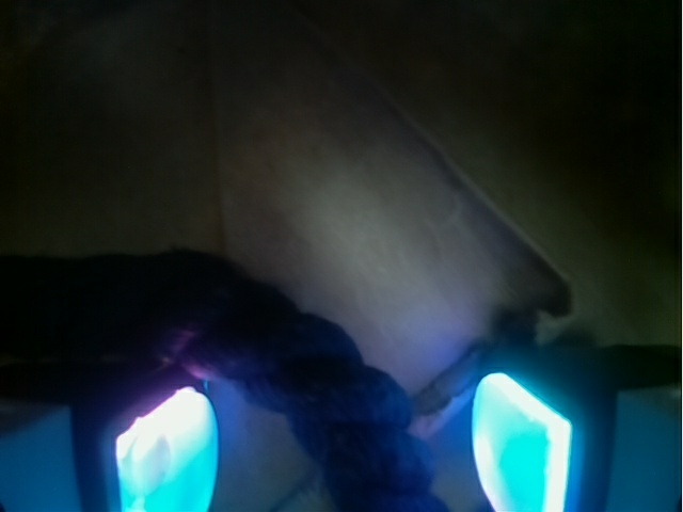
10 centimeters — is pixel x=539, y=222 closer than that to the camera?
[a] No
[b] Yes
[b] Yes
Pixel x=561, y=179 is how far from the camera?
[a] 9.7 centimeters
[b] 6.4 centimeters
[b] 6.4 centimeters
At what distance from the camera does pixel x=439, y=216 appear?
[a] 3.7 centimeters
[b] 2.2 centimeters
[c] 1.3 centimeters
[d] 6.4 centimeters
[d] 6.4 centimeters
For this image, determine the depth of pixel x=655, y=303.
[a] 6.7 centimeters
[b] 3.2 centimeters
[a] 6.7 centimeters
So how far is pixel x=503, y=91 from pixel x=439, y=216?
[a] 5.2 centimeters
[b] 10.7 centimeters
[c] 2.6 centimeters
[c] 2.6 centimeters
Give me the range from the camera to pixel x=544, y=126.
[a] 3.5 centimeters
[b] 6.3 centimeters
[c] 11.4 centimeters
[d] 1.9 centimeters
[b] 6.3 centimeters
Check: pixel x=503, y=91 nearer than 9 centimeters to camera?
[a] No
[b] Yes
[b] Yes
